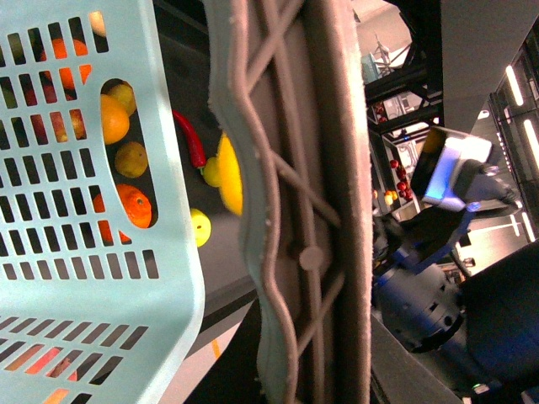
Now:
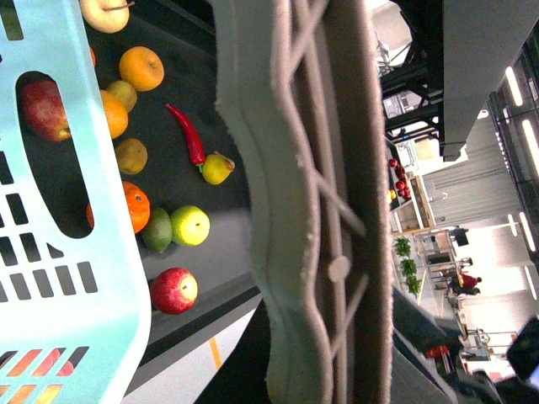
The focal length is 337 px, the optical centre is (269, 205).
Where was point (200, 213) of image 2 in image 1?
[201, 215]
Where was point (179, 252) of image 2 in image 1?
hidden
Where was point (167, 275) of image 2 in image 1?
hidden
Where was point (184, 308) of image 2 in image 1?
hidden
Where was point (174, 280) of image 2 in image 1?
hidden
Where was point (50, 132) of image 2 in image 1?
hidden
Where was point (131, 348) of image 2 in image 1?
moved
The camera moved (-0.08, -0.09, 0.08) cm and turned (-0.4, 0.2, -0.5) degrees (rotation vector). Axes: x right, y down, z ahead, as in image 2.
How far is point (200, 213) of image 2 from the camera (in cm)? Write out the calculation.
In image 1: (201, 215)
Lens distortion: small
Without the rotation = (201, 215) rotated by (0.4, -0.2, 0.5) degrees = (200, 212)
Disparity in y = 212 - 213 = -1 px, too small to triangulate
Estimated depth ≈ 63.1 cm
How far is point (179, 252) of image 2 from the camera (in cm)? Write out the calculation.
In image 1: hidden, so can't triangulate
Estimated depth ≈ 64.3 cm
